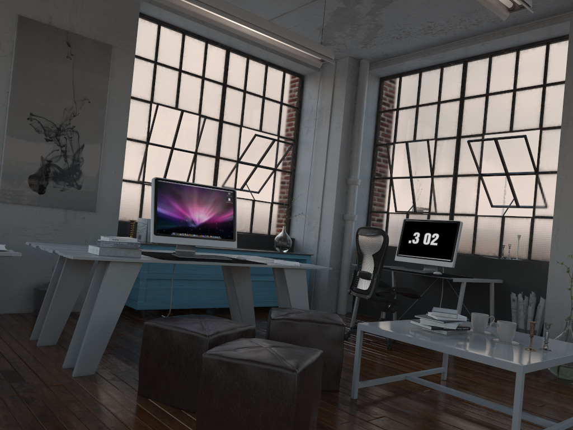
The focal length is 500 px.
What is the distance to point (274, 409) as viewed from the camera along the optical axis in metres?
2.00

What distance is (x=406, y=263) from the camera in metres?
5.99

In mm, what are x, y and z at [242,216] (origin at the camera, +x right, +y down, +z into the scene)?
(-573, -160, 6386)

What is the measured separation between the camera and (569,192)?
451 cm

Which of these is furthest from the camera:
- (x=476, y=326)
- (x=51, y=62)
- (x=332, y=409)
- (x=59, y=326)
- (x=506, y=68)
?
(x=506, y=68)

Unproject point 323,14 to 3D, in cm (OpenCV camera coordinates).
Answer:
(38, -224, 518)

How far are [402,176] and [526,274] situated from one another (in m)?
2.01

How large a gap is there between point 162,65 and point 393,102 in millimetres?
2970

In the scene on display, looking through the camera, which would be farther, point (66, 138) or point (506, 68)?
point (506, 68)

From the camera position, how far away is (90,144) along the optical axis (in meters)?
4.78

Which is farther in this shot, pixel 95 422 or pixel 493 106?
pixel 493 106

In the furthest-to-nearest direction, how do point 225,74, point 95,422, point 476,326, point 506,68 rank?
point 225,74 → point 506,68 → point 476,326 → point 95,422

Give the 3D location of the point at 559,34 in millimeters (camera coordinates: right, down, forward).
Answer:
(2714, -1929, 4925)

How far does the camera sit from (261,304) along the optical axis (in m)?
5.72

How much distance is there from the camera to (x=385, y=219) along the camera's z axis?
648 centimetres

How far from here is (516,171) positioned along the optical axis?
5194 millimetres

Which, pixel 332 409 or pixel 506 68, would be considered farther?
pixel 506 68

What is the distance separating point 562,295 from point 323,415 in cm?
299

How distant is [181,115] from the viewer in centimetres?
560

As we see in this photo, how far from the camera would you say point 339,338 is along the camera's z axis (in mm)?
3021

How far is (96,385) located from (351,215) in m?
4.12

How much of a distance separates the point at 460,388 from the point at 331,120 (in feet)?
13.1

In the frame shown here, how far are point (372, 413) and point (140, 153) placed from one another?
3.91 metres
